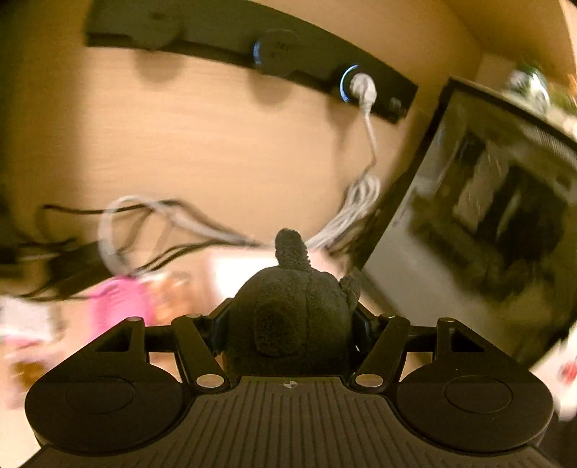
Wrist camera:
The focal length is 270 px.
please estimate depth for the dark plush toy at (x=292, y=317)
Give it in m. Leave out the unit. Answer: 0.10
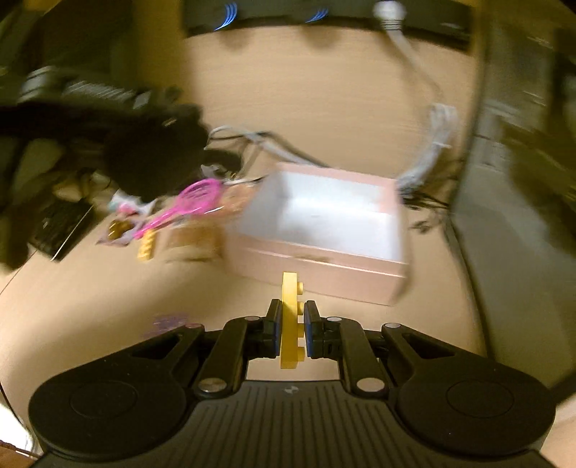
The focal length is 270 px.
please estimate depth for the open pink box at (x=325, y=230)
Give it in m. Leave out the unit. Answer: 0.38
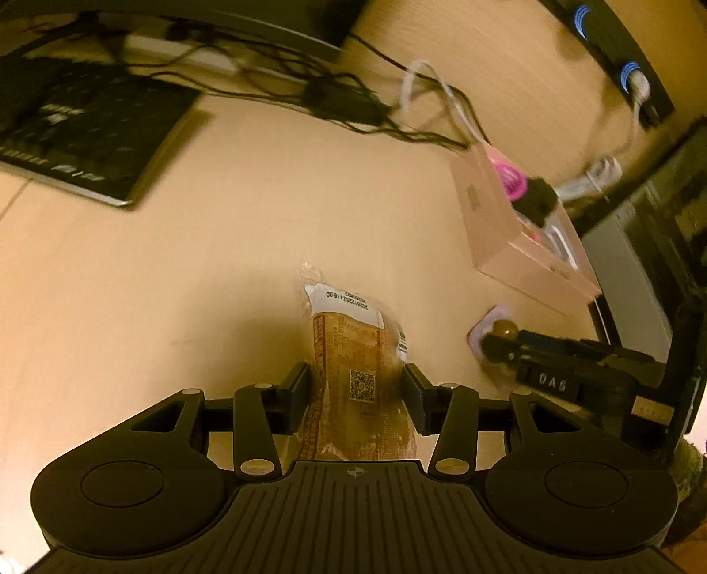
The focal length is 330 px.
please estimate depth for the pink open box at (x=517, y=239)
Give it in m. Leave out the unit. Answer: 0.29
